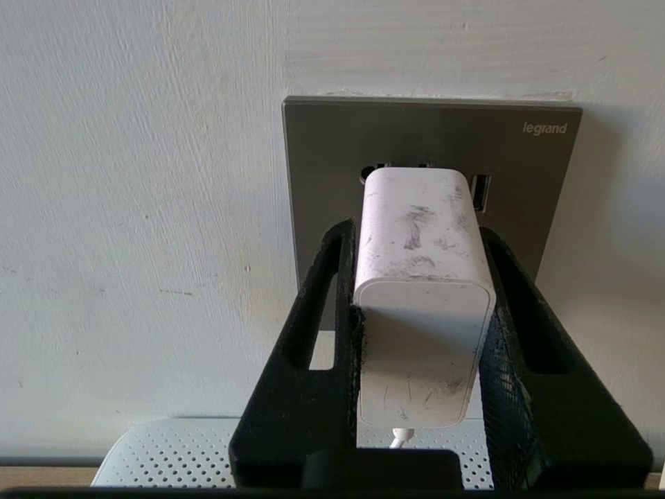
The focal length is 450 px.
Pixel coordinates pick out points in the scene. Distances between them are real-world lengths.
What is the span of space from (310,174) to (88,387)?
0.504 feet

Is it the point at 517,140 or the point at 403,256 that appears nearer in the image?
the point at 403,256

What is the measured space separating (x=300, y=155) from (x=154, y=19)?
0.06 m

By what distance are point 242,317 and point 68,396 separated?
0.10 m

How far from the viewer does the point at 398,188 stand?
11.8 cm

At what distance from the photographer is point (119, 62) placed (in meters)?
0.14

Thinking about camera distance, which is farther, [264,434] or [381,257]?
[381,257]

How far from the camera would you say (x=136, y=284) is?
18.3 centimetres

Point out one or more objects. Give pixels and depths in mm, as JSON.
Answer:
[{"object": "adapter", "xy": [422, 292], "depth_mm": 92}, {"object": "white router", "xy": [165, 451], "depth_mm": 208}, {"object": "dark grey Legrand wall socket", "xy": [517, 159], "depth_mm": 135}]

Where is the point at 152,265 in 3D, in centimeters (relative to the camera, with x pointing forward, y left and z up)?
(17.7, 6.7, -0.6)

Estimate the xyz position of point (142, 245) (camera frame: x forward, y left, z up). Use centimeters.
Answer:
(17.3, 6.9, 0.1)

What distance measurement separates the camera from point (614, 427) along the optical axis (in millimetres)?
65

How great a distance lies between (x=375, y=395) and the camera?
0.363 ft

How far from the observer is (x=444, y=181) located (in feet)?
0.39

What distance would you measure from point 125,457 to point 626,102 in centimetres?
24.1

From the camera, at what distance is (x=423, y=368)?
0.344 feet

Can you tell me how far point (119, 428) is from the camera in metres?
0.23
